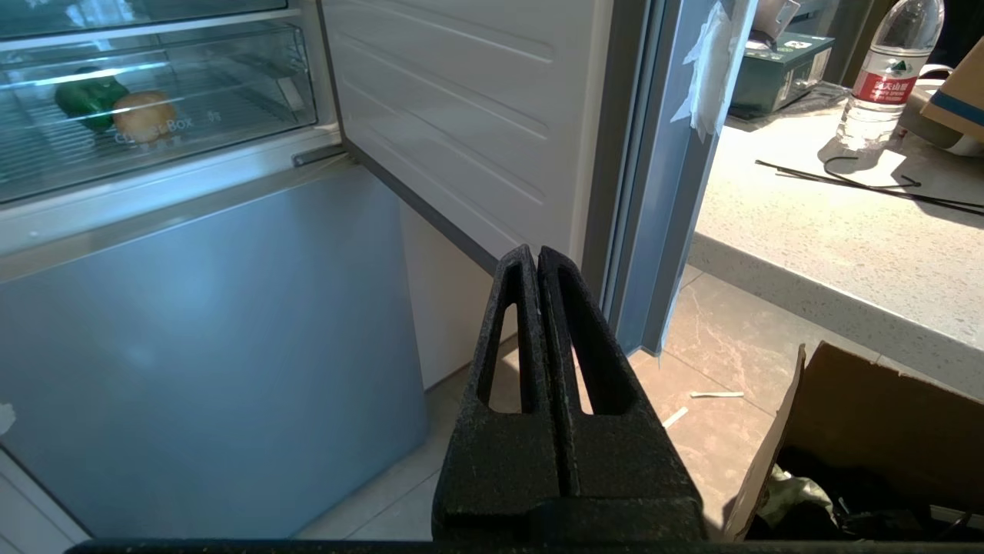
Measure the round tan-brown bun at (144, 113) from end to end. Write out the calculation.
True span ≈ 6.7 cm
Endpoints: (141, 91), (148, 142)
Apparent span = √((148 − 141)² + (142 − 91)²) = 51 px
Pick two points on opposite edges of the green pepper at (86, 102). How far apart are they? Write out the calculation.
True span ≈ 5.8 cm
Endpoints: (78, 117), (101, 77)
Apparent span = √((101 − 78)² + (117 − 77)²) = 46 px
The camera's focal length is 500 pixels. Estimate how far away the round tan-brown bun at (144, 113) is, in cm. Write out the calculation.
Depth = focal length × true span ÷ apparent span = 500 × 6.7 ÷ 51 = 65.7 cm
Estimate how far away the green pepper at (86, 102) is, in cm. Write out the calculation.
Depth = focal length × true span ÷ apparent span = 500 × 5.8 ÷ 46 = 63.0 cm
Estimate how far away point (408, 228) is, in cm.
103.5
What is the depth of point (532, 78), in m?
0.364
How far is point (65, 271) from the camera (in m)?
0.594
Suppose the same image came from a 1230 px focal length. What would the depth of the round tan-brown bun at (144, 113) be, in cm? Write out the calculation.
Depth = focal length × true span ÷ apparent span = 1230 × 6.7 ÷ 51 = 161.6 cm
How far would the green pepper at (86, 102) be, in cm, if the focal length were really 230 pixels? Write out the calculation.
Depth = focal length × true span ÷ apparent span = 230 × 5.8 ÷ 46 = 29.0 cm
